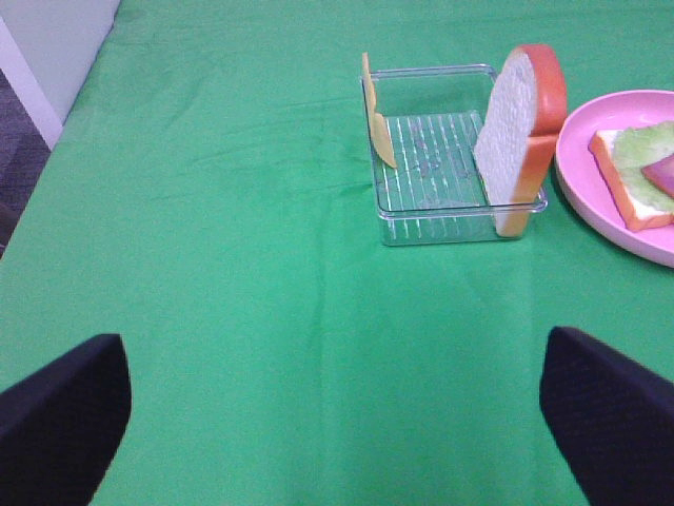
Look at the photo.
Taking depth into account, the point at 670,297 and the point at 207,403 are 0.356 metres apart.
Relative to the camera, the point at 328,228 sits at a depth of 0.461 metres.
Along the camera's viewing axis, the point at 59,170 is 0.519 metres out.
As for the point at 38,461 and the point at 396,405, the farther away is the point at 396,405.
